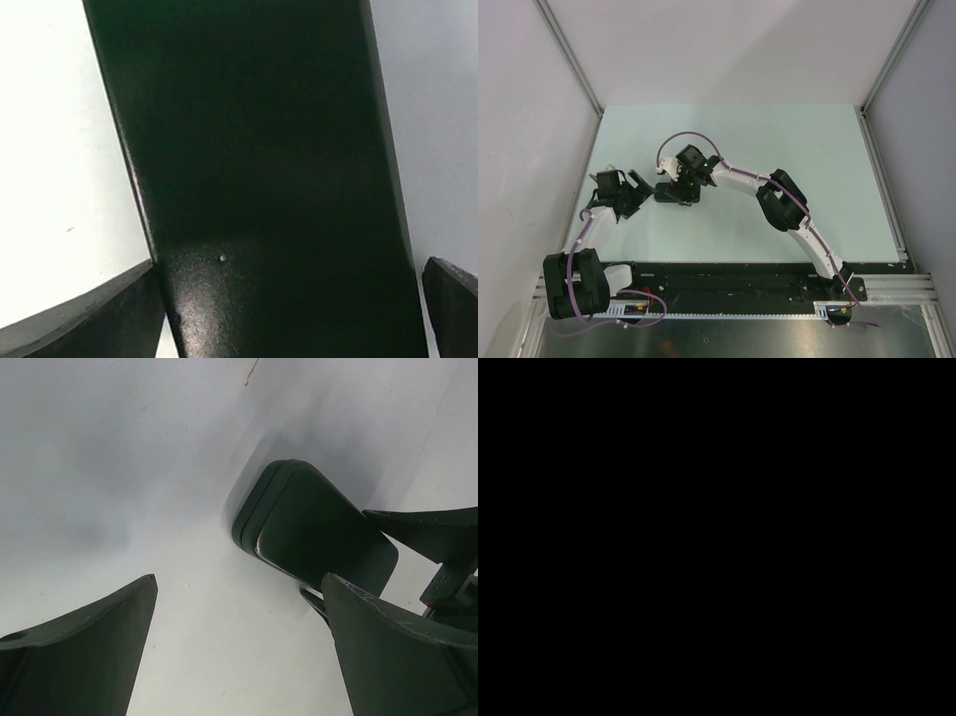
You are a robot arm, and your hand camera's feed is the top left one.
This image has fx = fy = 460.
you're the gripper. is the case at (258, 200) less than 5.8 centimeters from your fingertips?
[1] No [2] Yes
2
